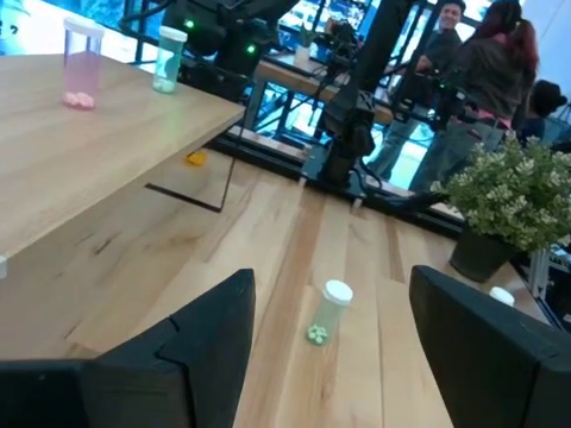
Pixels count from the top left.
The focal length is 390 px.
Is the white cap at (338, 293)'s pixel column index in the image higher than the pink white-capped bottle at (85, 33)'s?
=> yes
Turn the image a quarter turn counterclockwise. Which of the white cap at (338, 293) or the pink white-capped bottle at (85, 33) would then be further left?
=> the pink white-capped bottle
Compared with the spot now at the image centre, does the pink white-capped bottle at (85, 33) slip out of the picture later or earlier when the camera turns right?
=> earlier
